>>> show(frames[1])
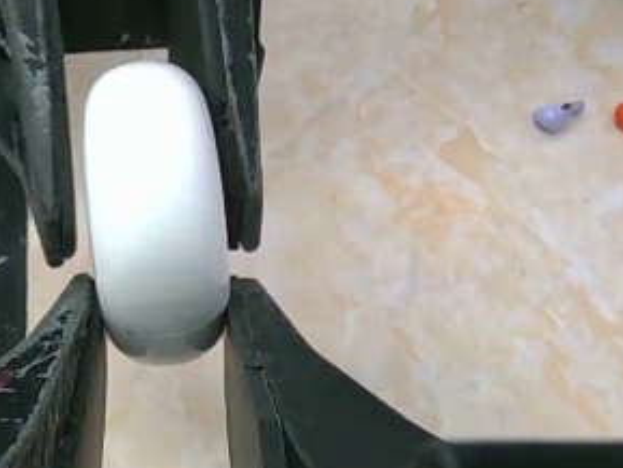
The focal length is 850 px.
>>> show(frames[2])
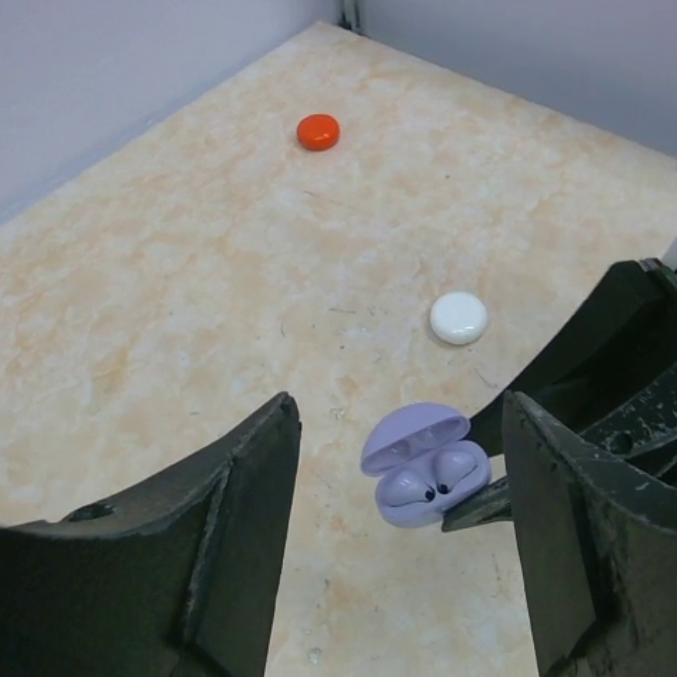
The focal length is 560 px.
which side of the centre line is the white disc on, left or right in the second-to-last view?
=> left
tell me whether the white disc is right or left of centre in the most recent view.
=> right
